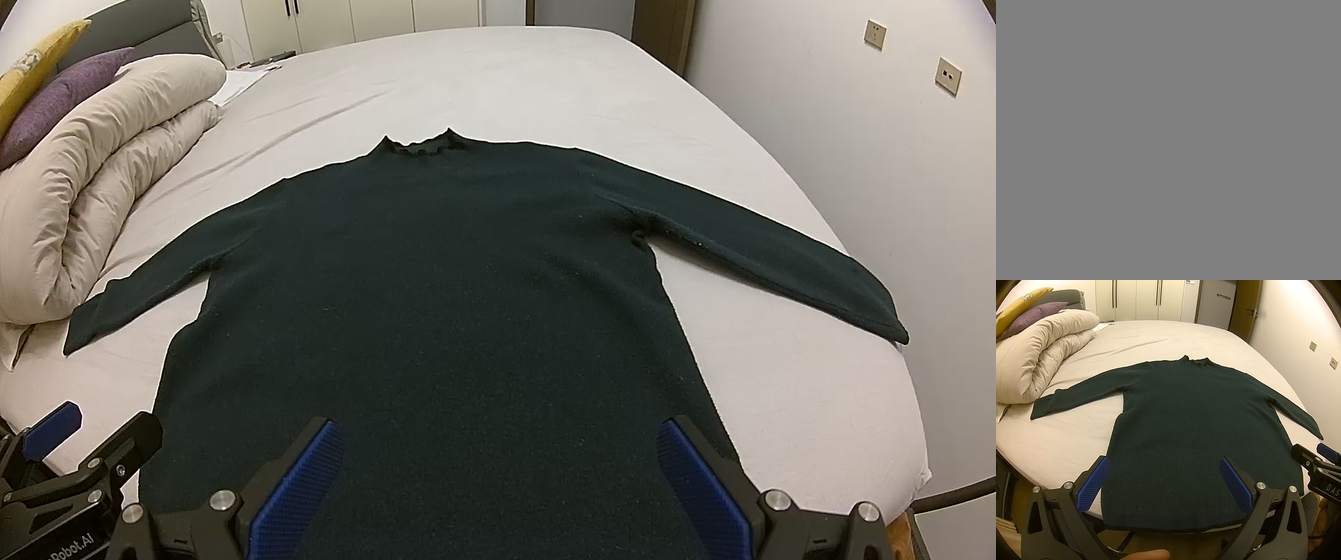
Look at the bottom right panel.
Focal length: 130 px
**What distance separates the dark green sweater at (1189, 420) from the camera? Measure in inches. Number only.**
13.3

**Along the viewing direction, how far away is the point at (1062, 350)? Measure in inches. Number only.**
21.6

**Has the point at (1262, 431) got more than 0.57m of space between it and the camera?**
No

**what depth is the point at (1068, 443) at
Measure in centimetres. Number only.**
29.0

